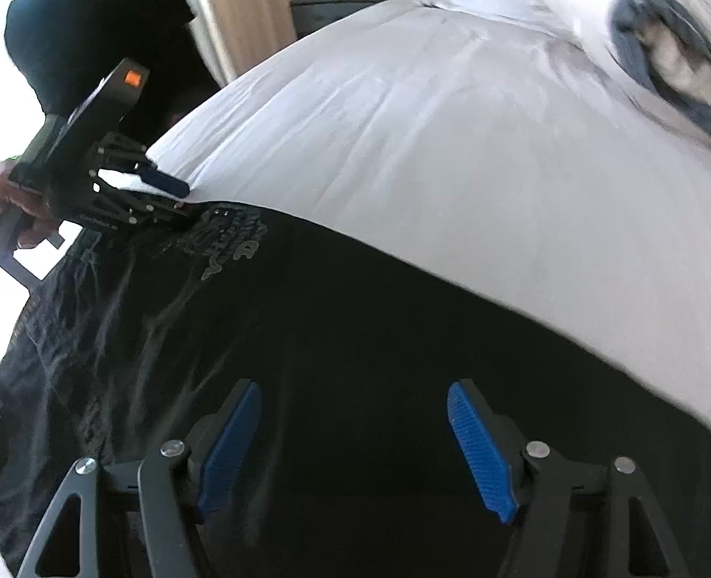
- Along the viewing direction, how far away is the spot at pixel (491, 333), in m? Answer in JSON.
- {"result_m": 0.179}
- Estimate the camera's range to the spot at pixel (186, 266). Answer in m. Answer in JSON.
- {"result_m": 0.217}
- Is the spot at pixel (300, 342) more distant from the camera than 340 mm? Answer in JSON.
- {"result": false}
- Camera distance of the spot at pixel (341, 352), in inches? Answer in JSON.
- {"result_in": 7.0}
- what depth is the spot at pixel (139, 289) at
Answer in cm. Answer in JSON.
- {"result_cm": 20.9}
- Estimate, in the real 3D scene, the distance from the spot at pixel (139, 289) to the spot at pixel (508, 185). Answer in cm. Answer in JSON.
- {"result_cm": 31.9}
